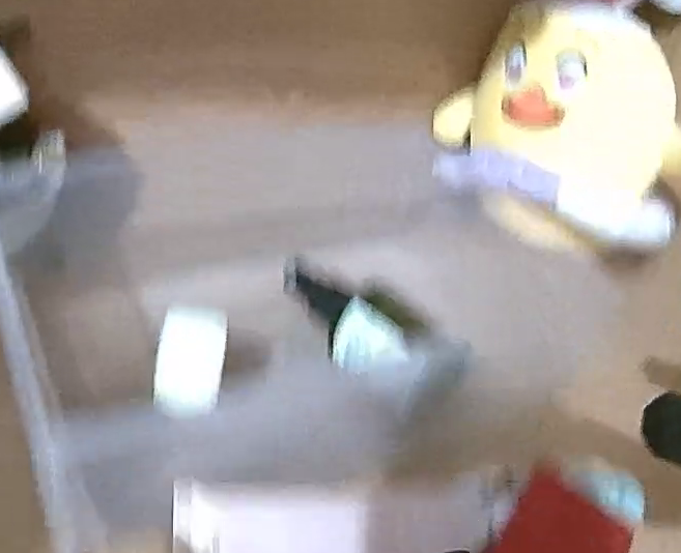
The camera sees the spot at pixel <30, 468> at a depth of 8.5 inches.
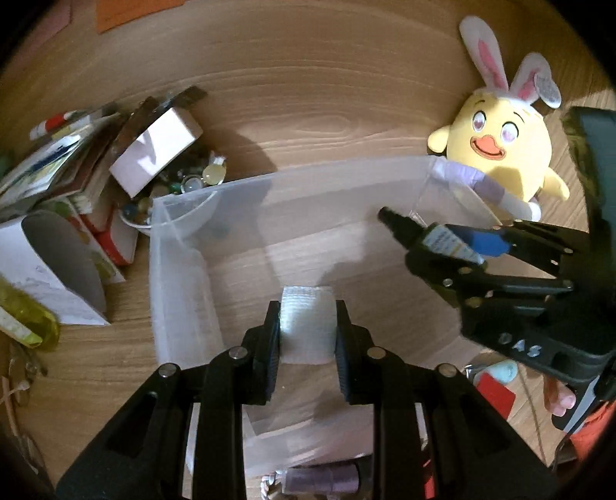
The camera sees the spot at pixel <419, 186> at a depth of 8.9 inches.
